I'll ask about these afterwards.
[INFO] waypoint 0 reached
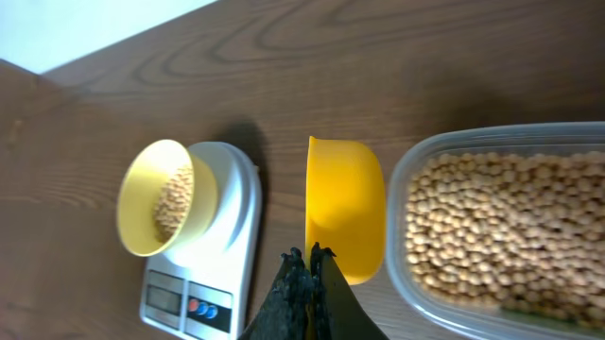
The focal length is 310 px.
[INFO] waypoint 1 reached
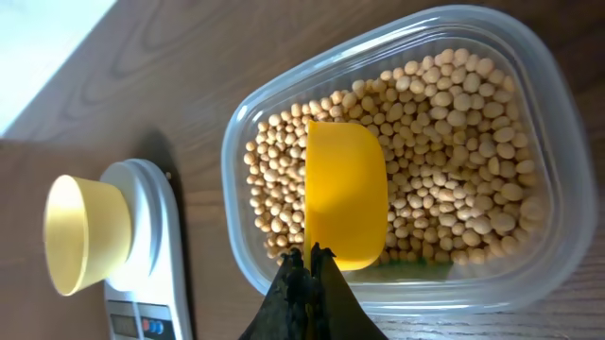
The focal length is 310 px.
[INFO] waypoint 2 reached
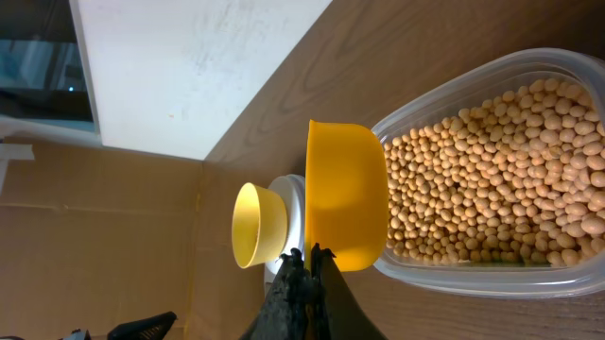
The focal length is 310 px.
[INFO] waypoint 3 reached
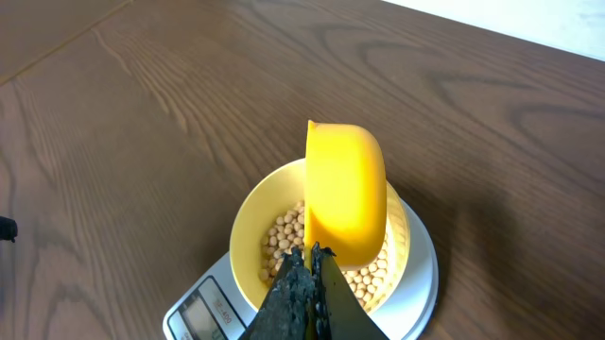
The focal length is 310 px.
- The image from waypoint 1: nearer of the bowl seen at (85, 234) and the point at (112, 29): the bowl seen at (85, 234)
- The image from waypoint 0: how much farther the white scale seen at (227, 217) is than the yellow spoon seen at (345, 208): 201 mm
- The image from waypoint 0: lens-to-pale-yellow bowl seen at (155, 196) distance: 358 mm
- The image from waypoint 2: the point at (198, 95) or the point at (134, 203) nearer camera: the point at (198, 95)
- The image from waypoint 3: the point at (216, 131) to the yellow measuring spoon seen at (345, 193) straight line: 318 mm
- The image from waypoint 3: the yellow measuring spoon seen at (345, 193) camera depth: 110 mm
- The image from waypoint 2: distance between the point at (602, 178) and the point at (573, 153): 17 mm
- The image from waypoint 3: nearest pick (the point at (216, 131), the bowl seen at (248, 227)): the bowl seen at (248, 227)
